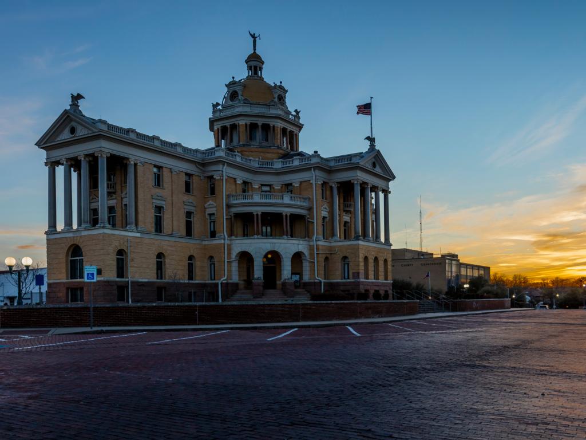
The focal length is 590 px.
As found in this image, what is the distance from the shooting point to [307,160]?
196 ft

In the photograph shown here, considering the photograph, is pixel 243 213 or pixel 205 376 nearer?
pixel 205 376

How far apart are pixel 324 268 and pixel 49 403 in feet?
163

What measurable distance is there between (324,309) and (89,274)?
15.0 metres

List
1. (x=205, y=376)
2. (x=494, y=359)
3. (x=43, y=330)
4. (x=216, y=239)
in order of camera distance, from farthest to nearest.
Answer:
(x=216, y=239) > (x=43, y=330) > (x=494, y=359) > (x=205, y=376)

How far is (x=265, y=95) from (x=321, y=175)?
1386 centimetres

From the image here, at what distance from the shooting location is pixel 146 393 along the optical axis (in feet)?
36.2

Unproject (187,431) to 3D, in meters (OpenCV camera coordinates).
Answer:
(-1.44, 2.89, 8.01)

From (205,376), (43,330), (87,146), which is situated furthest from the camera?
(87,146)

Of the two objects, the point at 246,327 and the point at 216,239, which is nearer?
the point at 246,327

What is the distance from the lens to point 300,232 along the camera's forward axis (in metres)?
59.1

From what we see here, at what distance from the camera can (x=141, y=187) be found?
159 feet

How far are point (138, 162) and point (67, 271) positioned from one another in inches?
408

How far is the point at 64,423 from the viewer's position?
336 inches

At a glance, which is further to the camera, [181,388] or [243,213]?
[243,213]

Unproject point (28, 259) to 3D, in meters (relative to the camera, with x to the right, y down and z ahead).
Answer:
(-13.58, 2.02, 30.17)

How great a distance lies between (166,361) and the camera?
16.0m

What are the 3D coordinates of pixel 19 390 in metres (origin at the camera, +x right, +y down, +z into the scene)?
(-5.29, 3.29, 11.33)

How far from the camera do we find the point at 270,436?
7.69 metres

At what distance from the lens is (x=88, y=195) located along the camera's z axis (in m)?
45.7

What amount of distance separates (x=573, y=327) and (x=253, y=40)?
5241 centimetres

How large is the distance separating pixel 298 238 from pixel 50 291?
22964 mm

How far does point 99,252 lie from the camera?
43.8 metres
